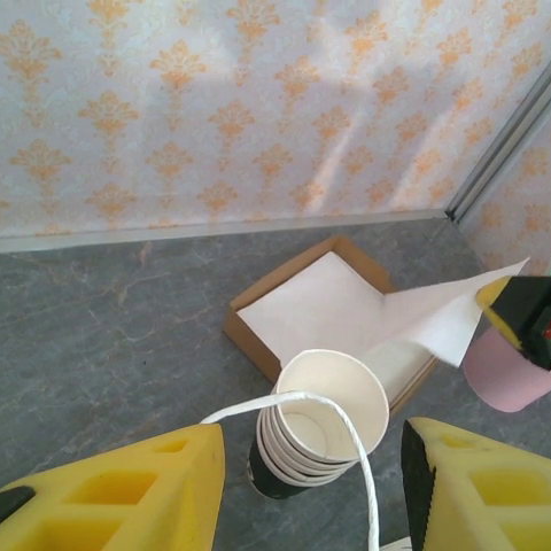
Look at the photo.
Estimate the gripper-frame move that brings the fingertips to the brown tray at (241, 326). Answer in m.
left: 0.079 m; down: 0.201 m; forward: 0.364 m
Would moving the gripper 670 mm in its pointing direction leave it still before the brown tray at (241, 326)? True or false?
false
